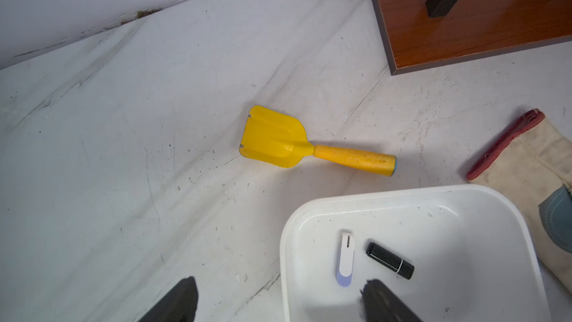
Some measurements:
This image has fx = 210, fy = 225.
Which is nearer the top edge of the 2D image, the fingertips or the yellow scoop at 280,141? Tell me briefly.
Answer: The yellow scoop at 280,141 is nearer the top of the 2D image than the fingertips.
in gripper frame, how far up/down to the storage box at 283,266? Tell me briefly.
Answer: It's 9.2cm down.
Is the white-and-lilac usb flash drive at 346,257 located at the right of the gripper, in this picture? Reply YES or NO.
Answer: YES.
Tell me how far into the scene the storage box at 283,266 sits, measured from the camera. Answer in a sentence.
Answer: Looking through the camera, the storage box at 283,266 is about 21.8cm away.
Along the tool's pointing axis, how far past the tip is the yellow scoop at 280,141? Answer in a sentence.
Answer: Projected onto the approach axis, the distance from the fingertips to the yellow scoop at 280,141 comes to 21.3cm.
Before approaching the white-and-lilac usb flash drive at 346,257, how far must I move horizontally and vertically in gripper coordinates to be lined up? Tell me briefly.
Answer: Shift 7.8cm right and 12.4cm down.
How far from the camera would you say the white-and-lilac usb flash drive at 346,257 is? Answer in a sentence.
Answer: The camera is separated from the white-and-lilac usb flash drive at 346,257 by 26.7cm.
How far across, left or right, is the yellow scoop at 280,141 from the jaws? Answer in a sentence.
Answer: To be in line with the yellow scoop at 280,141, the fingertips should slide 0.5cm left.
